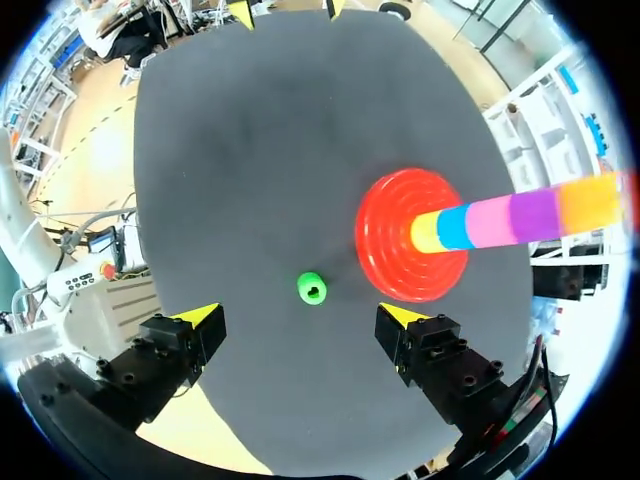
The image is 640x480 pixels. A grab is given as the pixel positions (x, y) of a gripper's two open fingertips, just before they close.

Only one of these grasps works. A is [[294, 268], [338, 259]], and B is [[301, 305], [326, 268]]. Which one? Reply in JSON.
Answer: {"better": "B", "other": "slips"}

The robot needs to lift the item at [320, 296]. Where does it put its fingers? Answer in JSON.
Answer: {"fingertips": [[290, 292], [332, 279]]}

